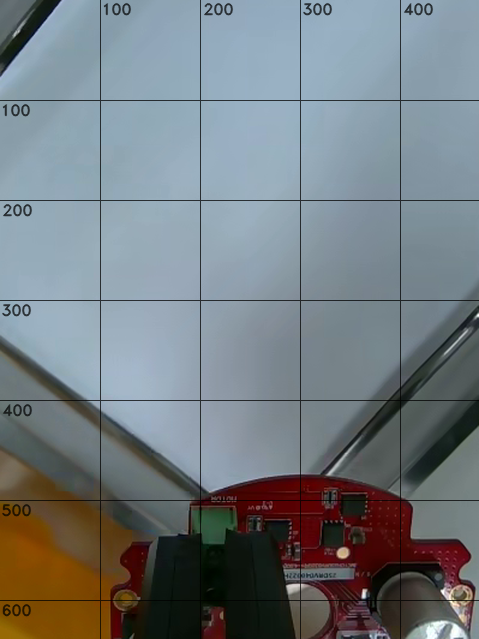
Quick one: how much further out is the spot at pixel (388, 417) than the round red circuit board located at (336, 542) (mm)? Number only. 106
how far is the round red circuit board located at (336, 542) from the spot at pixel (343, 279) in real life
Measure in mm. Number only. 120
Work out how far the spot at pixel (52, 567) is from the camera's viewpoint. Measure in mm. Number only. 199
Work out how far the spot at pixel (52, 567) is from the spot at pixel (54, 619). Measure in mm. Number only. 33
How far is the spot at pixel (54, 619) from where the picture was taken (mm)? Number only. 168
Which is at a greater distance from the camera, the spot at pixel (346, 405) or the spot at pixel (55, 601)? spot at pixel (346, 405)
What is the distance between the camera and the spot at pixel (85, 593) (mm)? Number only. 197
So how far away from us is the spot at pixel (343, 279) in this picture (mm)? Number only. 210
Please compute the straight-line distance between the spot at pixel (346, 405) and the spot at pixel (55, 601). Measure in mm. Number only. 148
